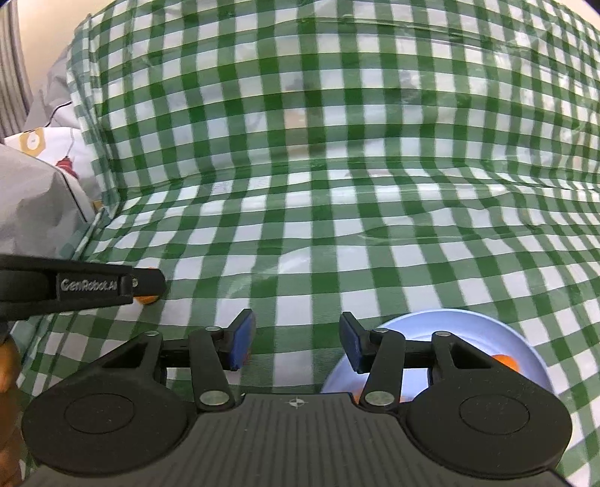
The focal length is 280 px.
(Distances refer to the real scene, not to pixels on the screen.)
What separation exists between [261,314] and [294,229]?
0.392ft

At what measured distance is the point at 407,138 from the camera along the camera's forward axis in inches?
15.45

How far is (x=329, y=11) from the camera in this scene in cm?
28.7

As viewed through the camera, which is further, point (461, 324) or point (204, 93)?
point (204, 93)

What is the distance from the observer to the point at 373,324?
227 millimetres

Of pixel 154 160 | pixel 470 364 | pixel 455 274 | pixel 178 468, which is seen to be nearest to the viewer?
pixel 178 468

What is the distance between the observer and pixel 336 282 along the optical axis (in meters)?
0.27

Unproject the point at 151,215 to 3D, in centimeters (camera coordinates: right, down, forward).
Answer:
(-22.5, -5.3, 38.6)

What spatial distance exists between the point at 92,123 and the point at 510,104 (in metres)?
0.71

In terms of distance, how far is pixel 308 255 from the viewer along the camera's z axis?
0.951 feet

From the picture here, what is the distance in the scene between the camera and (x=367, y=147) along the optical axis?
40.7 centimetres

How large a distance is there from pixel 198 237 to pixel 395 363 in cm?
31.1

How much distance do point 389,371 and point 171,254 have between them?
1.001 ft

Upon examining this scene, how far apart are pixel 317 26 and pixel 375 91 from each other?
0.432 ft

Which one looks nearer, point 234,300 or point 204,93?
point 234,300

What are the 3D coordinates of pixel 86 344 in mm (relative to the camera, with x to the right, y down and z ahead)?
(-226, 101, 223)

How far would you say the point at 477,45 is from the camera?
0.944ft

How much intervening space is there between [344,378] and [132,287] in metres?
0.15

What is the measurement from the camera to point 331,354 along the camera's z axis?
0.706 ft

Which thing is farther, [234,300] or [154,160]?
[154,160]

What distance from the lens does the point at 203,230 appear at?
34.8cm

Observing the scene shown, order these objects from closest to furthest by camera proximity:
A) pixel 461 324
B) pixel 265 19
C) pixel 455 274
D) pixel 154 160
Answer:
pixel 461 324, pixel 455 274, pixel 265 19, pixel 154 160

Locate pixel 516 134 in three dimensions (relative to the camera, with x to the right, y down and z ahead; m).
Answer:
(0.390, -0.207, 0.353)
